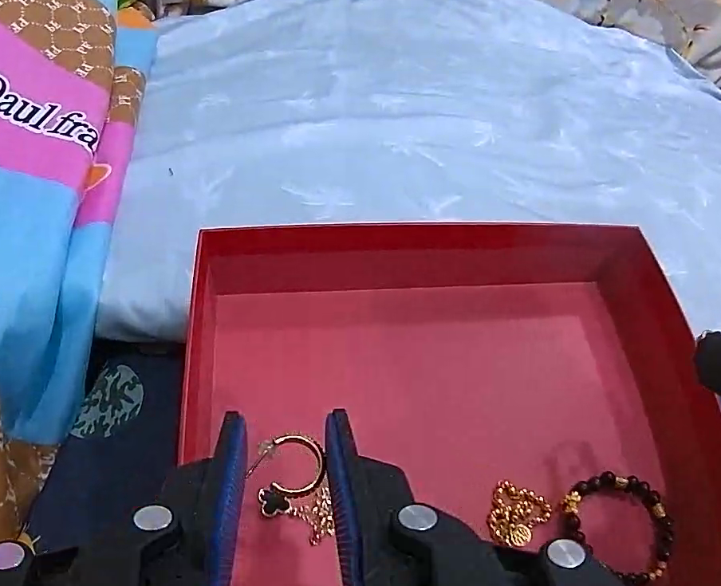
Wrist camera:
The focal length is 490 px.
Q: Give me the depth of the tray seen at column 674, row 322. Answer in inches. No need to be exact. Answer in JSON.
A: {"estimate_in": 9}
Q: The pillow seen at column 443, row 130 vs pixel column 14, row 53: is the first one nearer the camera? Answer in JSON.
A: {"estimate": false}
Q: How much distance separates the camera from pixel column 351, row 214? Answer in inches. No need to be exact. Answer in JSON.
A: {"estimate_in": 12}
